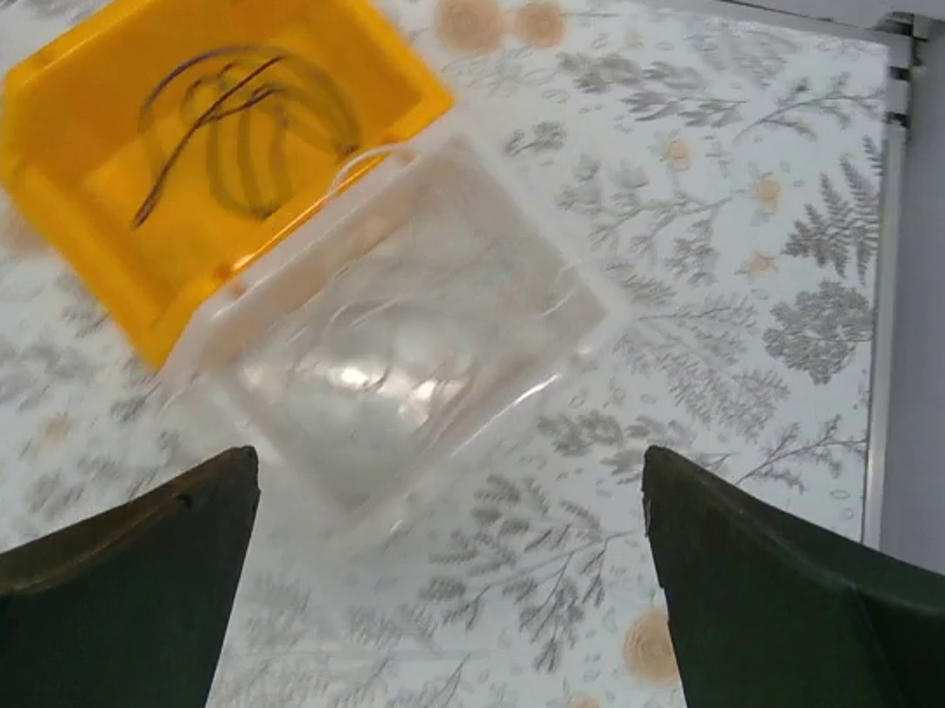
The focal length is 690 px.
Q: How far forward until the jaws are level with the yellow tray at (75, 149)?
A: 8.2 inches.
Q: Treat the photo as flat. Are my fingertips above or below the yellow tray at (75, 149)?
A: Below.
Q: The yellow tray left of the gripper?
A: Yep.
